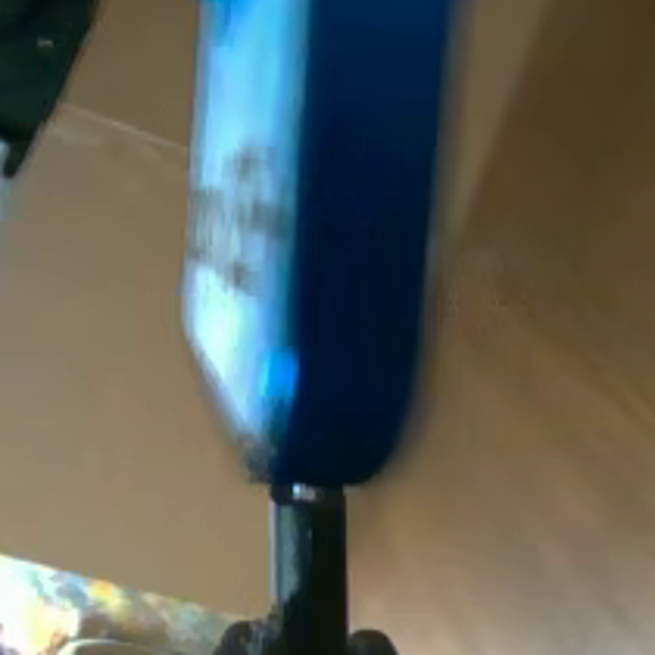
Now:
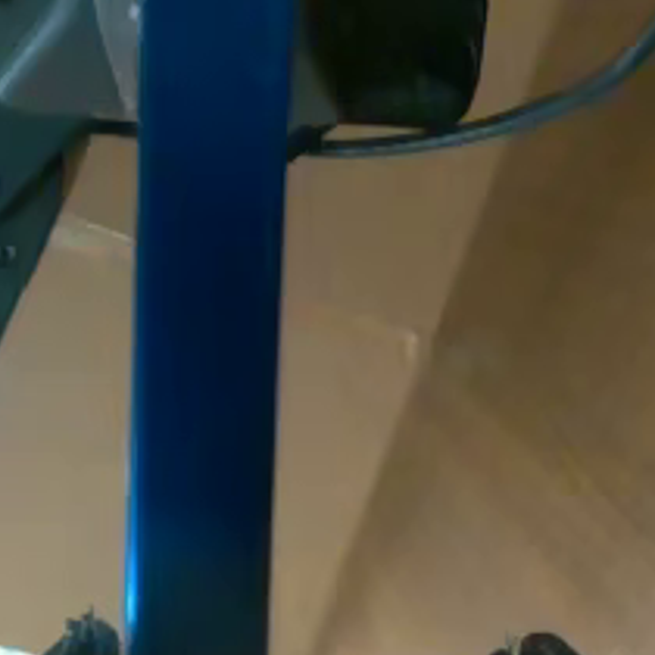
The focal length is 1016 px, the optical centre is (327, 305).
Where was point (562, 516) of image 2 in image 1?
[601, 427]
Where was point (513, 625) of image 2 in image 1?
[544, 548]
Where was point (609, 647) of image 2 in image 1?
[654, 570]
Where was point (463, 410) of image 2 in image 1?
[488, 315]
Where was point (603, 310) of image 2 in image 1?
[650, 208]
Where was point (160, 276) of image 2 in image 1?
moved
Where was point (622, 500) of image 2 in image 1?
out of view
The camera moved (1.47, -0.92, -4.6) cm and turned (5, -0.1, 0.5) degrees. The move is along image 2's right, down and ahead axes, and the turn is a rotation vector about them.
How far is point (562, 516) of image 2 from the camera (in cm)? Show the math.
In image 1: (601, 427)
Lens distortion: small
With the camera's turn undone = (601, 427) rotated by (-5, 0.1, -0.5) degrees = (608, 516)
Parallax in x = 608 - 562 = 46 px
Pixels from centre = 608 - 327 = 281 px
Depth = (focal length * move right - pixels from centre * move ahead) / parallax = (1016 * 1.47 - 281 * (-4.6)) / 46 = (1493.52 - (-1292.6)) / 46 = 2786.12 / 46 = 60.6 cm
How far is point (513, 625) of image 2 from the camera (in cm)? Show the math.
In image 1: (544, 548)
Lens distortion: small
With the camera's turn undone = (544, 548) rotated by (-5, 0.1, -0.5) degrees = (554, 642)
Parallax in x = 554 - 513 = 41 px
Pixels from centre = 554 - 327 = 227 px
Depth = (focal length * move right - pixels from centre * move ahead) / parallax = (1016 * 1.47 - 227 * (-4.6)) / 41 = (1493.52 - (-1044.2)) / 41 = 2537.72 / 41 = 61.9 cm
